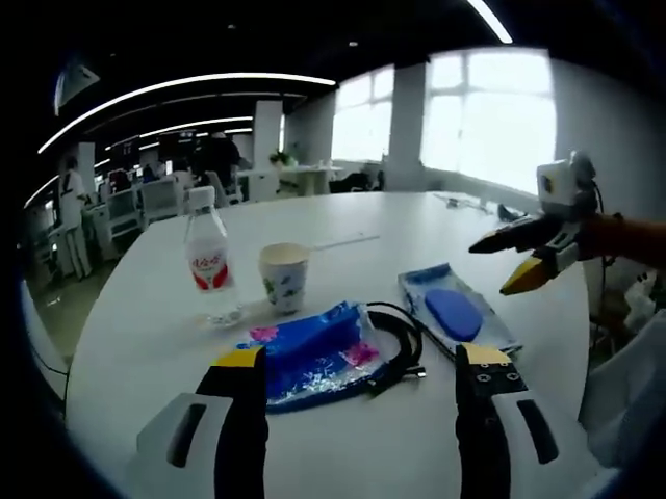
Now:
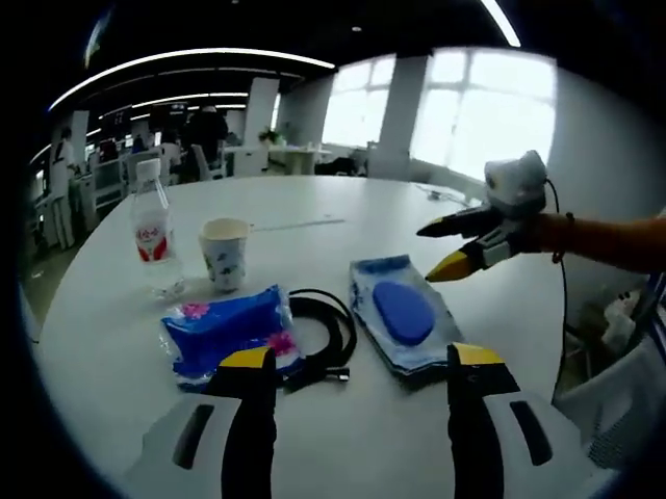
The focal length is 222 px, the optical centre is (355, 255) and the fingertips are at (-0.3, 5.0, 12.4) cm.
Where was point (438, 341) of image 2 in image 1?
[489, 337]
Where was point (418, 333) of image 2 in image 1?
[471, 331]
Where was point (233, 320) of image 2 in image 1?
[316, 338]
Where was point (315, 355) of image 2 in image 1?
[393, 359]
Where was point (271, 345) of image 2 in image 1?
[353, 356]
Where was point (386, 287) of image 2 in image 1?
[435, 294]
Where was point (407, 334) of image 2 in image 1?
[462, 333]
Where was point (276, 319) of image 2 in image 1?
[356, 332]
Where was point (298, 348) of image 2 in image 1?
[380, 355]
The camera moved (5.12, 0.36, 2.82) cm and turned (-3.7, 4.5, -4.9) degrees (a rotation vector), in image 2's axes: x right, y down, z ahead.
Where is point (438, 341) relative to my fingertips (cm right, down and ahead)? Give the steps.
Match in image 1: (489, 337)
Lens distortion: too large to triangulate
Depth by eye ≈ 24.2 cm
Right of the camera ≈ 10.1 cm
Down from the camera ≈ 10.5 cm
From the fingertips = (right, down, depth) − fingertips = (10.1, 10.5, 24.2) − (-0.3, 5.0, 12.4) = (10.4, 5.5, 11.8) cm
If I closed now, would that point be between the fingertips? no
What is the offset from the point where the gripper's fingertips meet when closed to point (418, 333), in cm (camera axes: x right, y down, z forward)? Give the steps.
Match in image 1: (471, 331)
Lens distortion: too large to triangulate
Depth by eye ≈ 24.4 cm
Right of the camera ≈ 7.5 cm
Down from the camera ≈ 9.2 cm
From the fingertips = (right, down, depth) − fingertips = (7.5, 9.2, 24.4) − (-0.3, 5.0, 12.4) = (7.8, 4.2, 12.0) cm
If I closed now, would that point be between the fingertips? no
